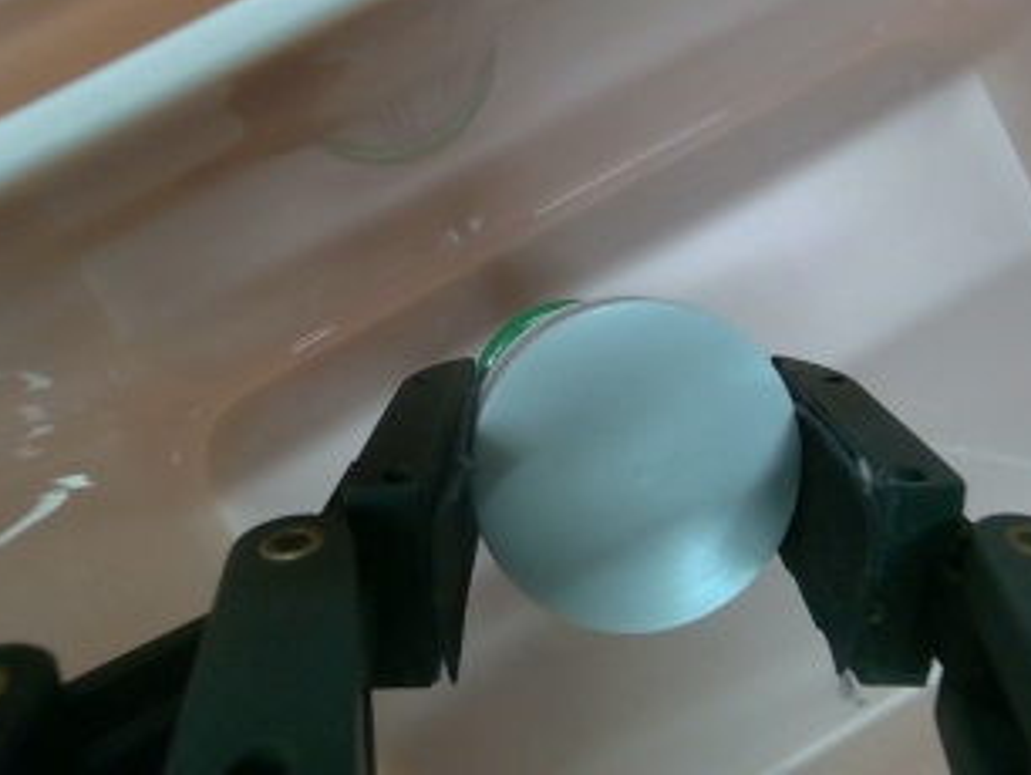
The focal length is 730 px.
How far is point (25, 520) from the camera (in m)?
0.16
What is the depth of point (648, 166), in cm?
16.7
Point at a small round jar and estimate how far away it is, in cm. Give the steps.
Pixel: (631, 463)
Opposite edges: (635, 298), (635, 631)
Size in the image = 631 − 298 = 333 px
Actual size ≈ 4.1 cm
Depth = focal length × actual size ÷ size in the image = 730 × 4.1 ÷ 333 = 9.0 cm
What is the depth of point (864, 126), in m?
0.17
